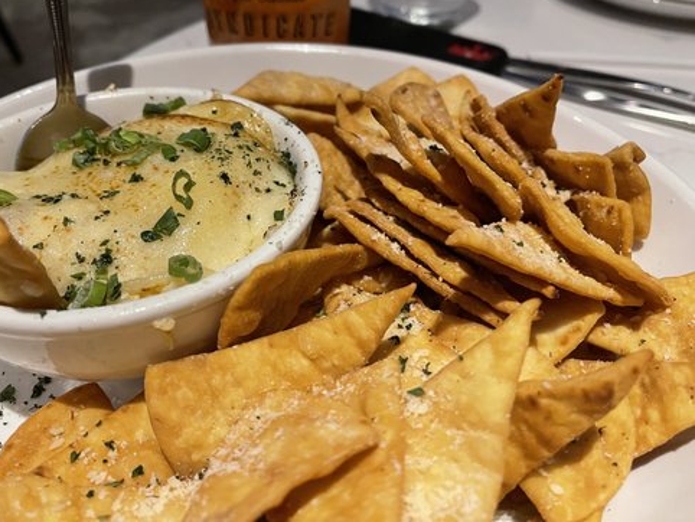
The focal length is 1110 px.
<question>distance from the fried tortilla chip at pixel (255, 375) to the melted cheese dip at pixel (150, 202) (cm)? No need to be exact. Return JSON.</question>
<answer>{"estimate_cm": 7}</answer>
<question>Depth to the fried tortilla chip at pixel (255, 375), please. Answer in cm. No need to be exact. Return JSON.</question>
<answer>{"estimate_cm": 33}</answer>
